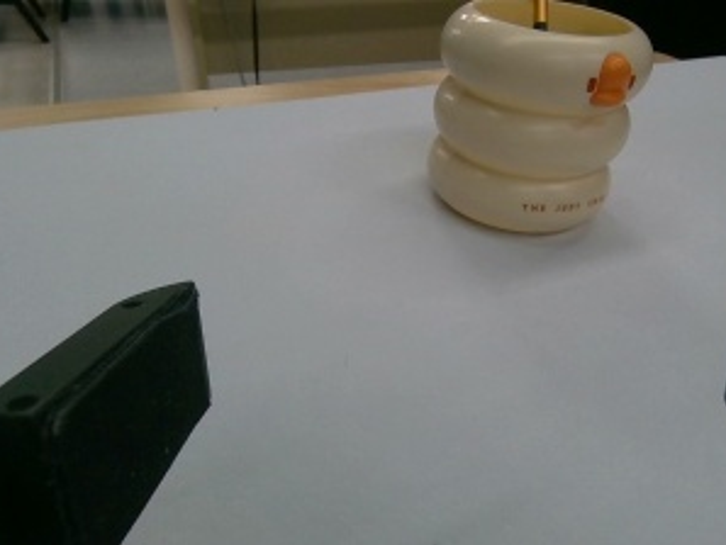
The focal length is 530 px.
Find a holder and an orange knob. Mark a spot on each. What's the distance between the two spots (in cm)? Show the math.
Holder: pixel (534, 120), depth: about 24.1 cm
Orange knob: pixel (610, 79), depth: about 22.4 cm
Offset in the image plane: about 3.1 cm
Depth offset = 24.1 - 22.4 = 1.7 cm
Straight-line distance = sqrt(offset in the image plane^2 + depth offset^2) = sqrt(3.1^2 + 1.7^2) = 3.5 cm
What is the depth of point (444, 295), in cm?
23.7
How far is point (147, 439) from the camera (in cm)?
7.3
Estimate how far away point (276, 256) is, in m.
0.25
